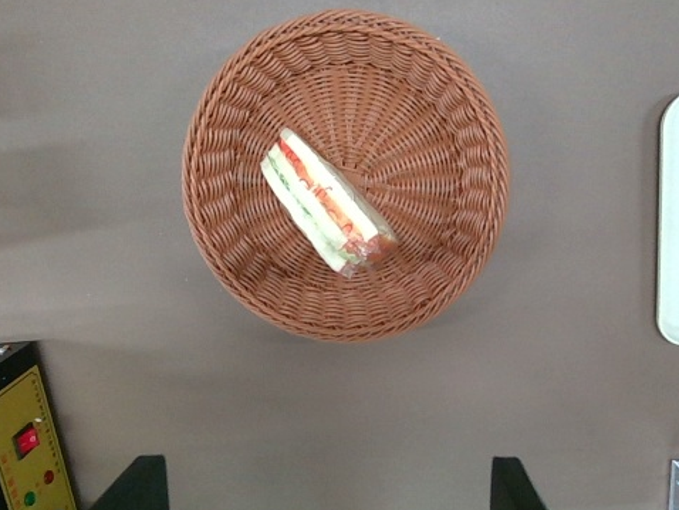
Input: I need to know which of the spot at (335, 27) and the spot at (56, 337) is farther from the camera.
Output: spot at (56, 337)
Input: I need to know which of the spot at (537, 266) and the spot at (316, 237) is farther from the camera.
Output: spot at (537, 266)
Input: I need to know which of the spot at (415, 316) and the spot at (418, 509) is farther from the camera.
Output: spot at (418, 509)
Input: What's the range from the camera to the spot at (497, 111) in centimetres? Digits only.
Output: 53.2
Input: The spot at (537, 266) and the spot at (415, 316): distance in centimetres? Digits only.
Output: 14.8
